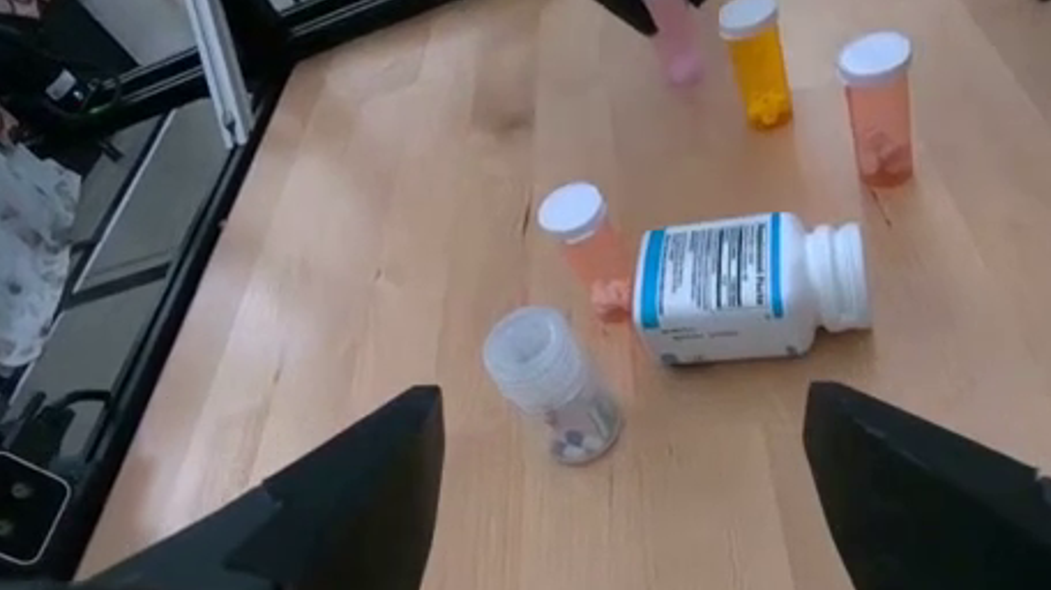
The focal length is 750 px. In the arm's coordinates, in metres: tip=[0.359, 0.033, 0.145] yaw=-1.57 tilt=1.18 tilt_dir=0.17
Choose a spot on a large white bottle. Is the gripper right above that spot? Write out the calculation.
Large white bottle: pixel (743, 289)
Where the gripper would land: below the image
Error right in the image ≈ 0.012 m
Error up in the image ≈ 0.126 m
Image right, in the arm's axes = (cos(yaw), sin(yaw)) = (cos(-1.57), sin(-1.57)) = (0.001, -1.000)
Image up, in the arm's axes = (-sin(yaw), cos(yaw)) = (1.000, 0.001)
Move = error right × image right + error up × image up = 0.012 × (0.001, -1.000) + 0.126 × (1.000, 0.001) = (0.126, -0.012) m
New position = tip + move = (0.359, 0.033) + (0.126, -0.012) = (0.485, 0.021) m
Length of the move = √(0.126² + (-0.012)²) = 0.127 m
Lined up (within 0.02 m)? 0.127 ≥ 0.02, so no
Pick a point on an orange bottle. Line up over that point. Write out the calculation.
Orange bottle: pixel (759, 58)
Where the gripper would land: below the image
Error right in the image ≈ 0.042 m
Error up in the image ≈ 0.254 m
Image right, in the arm's axes = (cos(yaw), sin(yaw)) = (cos(-1.57), sin(-1.57)) = (0.001, -1.000)
Image up, in the arm's axes = (-sin(yaw), cos(yaw)) = (1.000, 0.001)
Move = error right × image right + error up × image up = 0.042 × (0.001, -1.000) + 0.254 × (1.000, 0.001) = (0.254, -0.042) m
New position = tip + move = (0.359, 0.033) + (0.254, -0.042) = (0.613, -0.009) m
Length of the move = √(0.254² + (-0.042)²) = 0.257 m
Already lined up (within 0.02 m)? 0.257 ≥ 0.02, so no
